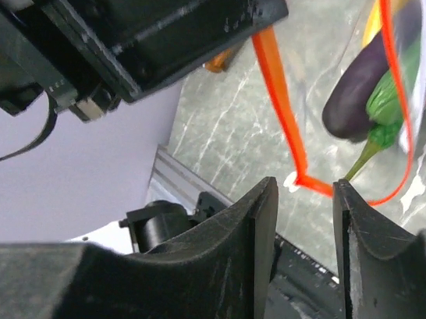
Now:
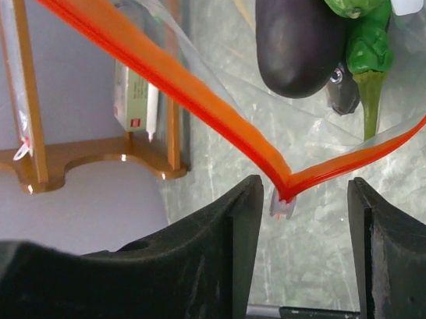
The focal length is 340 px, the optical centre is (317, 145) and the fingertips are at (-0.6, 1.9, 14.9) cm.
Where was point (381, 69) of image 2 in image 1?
[382, 146]
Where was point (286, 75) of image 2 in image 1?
[335, 125]
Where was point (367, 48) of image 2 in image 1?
[383, 134]
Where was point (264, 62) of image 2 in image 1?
[328, 110]
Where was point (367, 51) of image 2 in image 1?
[382, 135]
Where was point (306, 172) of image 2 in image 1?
[313, 179]
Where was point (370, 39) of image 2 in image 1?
[387, 131]
